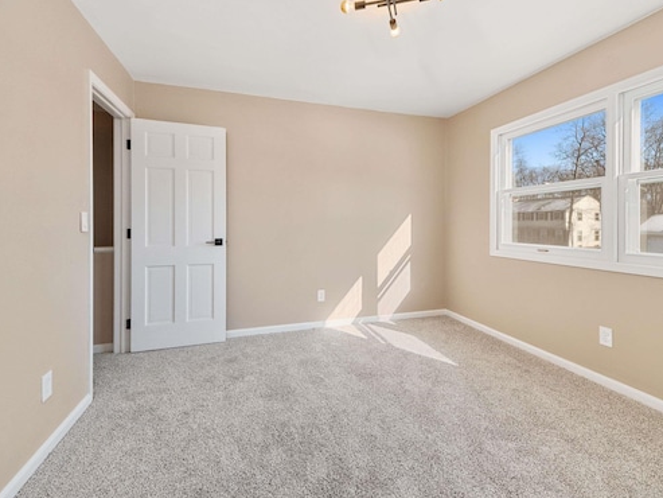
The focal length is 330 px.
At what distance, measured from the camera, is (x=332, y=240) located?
3840 mm

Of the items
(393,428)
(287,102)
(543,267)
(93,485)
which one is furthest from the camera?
(287,102)

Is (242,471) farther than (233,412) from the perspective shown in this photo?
No

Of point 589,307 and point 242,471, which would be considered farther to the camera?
point 589,307

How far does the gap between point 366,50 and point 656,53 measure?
1956 mm

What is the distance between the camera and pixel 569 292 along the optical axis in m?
2.63

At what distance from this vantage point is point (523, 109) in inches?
117

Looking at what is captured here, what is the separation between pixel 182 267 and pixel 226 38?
6.73 ft

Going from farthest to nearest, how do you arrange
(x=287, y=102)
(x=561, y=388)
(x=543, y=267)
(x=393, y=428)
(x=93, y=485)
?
(x=287, y=102) → (x=543, y=267) → (x=561, y=388) → (x=393, y=428) → (x=93, y=485)

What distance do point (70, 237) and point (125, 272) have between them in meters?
1.19

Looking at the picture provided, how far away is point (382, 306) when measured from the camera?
160 inches

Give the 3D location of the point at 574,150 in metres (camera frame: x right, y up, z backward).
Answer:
(2.08, 0.85, -2.62)

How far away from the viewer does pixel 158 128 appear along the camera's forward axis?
312 cm

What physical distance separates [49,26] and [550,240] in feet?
12.7

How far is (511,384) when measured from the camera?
2442mm

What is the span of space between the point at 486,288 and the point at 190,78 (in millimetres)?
3737

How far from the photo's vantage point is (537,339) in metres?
2.94

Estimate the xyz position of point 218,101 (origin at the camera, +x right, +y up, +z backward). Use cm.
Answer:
(-116, 155, -341)

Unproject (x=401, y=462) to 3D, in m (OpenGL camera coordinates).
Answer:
(0.36, -1.07, -1.69)

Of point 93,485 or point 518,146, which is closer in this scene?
point 93,485

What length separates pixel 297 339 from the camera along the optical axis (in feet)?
11.4

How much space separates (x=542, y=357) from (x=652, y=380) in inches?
32.4

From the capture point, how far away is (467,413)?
2.08 metres
